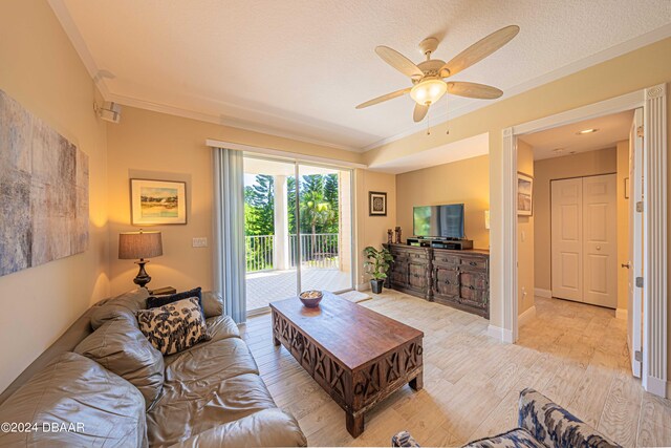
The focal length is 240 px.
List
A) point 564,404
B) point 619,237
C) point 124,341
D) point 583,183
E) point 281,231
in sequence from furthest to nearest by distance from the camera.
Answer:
point 281,231, point 583,183, point 619,237, point 564,404, point 124,341

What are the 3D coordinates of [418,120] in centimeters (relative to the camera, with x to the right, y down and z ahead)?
(78, -98, 226)

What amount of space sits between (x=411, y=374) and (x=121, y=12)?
10.8ft

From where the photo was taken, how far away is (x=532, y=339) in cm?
267

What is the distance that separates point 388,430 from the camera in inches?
61.4

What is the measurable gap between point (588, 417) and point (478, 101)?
2994 mm

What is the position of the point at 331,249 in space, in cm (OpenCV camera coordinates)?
(-10, 66, 630)

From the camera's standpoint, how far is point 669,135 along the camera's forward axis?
69.3 inches

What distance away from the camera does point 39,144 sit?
1.24 meters

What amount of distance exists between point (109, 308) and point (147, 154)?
6.06 feet

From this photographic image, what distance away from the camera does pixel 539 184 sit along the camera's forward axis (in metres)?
4.11

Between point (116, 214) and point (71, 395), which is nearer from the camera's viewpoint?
point (71, 395)

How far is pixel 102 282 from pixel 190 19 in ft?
8.12

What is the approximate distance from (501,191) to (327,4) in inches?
95.8

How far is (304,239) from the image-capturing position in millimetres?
6078

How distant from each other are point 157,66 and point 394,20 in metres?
2.07

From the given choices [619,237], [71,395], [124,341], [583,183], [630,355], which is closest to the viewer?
[71,395]

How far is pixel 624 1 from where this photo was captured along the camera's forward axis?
1.55 m

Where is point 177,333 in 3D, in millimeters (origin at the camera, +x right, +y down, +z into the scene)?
(-1179, 815, 1795)

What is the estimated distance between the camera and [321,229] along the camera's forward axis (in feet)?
20.5

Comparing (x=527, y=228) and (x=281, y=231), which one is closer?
(x=527, y=228)

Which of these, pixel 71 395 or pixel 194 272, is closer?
pixel 71 395

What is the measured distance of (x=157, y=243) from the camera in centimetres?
243
